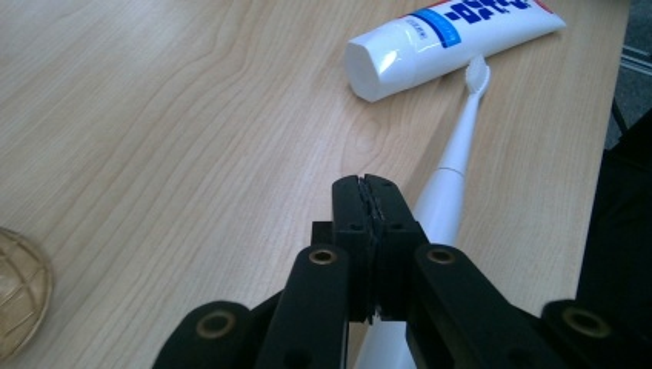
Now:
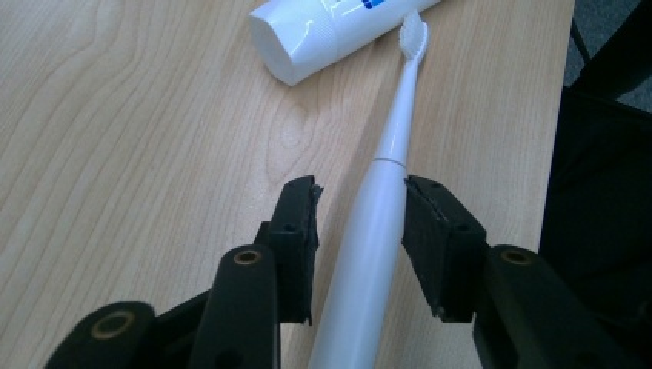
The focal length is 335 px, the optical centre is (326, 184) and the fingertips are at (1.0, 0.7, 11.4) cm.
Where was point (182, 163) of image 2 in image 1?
[271, 153]
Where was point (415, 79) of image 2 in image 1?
[476, 109]
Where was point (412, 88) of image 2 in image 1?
[474, 116]
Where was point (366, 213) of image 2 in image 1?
[430, 207]
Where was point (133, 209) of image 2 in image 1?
[225, 186]
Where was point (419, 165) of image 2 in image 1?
[472, 182]
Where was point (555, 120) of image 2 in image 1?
[599, 161]
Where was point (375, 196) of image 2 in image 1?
[439, 195]
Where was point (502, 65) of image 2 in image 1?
[551, 109]
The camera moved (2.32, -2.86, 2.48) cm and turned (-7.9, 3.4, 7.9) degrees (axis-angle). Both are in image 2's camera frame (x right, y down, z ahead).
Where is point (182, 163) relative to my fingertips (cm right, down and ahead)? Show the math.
Match in image 1: (271, 153)
Lens distortion: small
With the camera's turn undone = (271, 153) rotated by (7.9, -3.4, -7.9) degrees = (242, 115)
Shift in x = 242 − 182 = 60 px
Pixels from centre = 242 − 326 = -84 px
Depth = (focal length × move right − pixels from centre × move ahead) ÷ shift = (335 × 2.32 − (-84) × 2.48) ÷ 60 = (777.2 − (-208.32)) ÷ 60 = 985.52 ÷ 60 = 16.4 cm
Right of the camera = (x − centre x) × depth ÷ focal length = (182 − 326) × 16.4 ÷ 335 = -7.0 cm
Down from the camera = (y − centre y) × depth ÷ focal length = (163 − 184) × 16.4 ÷ 335 = -1.0 cm
Offset = (right, down, depth) − fingertips = (-7.0, -1.0, 16.4) − (1.0, 0.7, 11.4) = (-8.0, -1.7, 5.0) cm
Would the fingertips close on that exact spot? no
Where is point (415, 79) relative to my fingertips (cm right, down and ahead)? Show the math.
Match in image 1: (476, 109)
Lens distortion: small
With the camera's turn undone = (476, 109) rotated by (7.9, -3.4, -7.9) degrees = (444, 42)
Shift in y = 42 − 79 = -37 px
Pixels from centre = 42 − 184 = -142 px
Depth = (focal length × move down − pixels from centre × move ahead) ÷ shift = (335 × (-2.86) − (-142) × 2.48) ÷ (-37) = (-958.1 − (-352.16)) ÷ (-37) = -605.94 ÷ (-37) = 16.4 cm
Right of the camera = (x − centre x) × depth ÷ focal length = (415 − 326) × 16.4 ÷ 335 = 4.4 cm
Down from the camera = (y − centre y) × depth ÷ focal length = (79 − 184) × 16.4 ÷ 335 = -5.1 cm
Offset = (right, down, depth) − fingertips = (4.4, -5.1, 16.4) − (1.0, 0.7, 11.4) = (3.4, -5.8, 5.0) cm
Would the fingertips close on that exact spot? no
